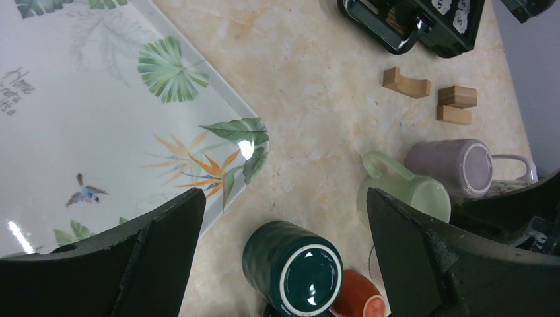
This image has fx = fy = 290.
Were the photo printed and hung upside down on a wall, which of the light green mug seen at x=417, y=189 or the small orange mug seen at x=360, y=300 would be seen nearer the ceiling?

The small orange mug

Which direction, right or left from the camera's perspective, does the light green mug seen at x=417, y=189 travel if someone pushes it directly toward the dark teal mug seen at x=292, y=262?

Left

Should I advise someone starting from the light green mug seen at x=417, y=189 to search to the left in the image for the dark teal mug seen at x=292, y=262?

Yes

